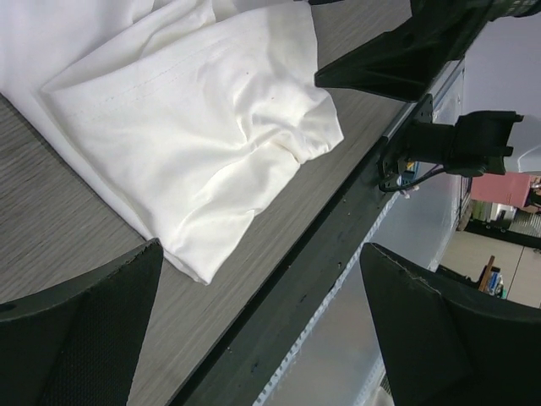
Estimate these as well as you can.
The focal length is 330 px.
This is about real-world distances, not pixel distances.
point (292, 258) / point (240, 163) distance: 0.16 m.
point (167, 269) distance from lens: 0.25 m.
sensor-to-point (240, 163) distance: 0.26 m.
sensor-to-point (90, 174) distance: 0.19 m.
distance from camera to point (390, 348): 0.11 m.
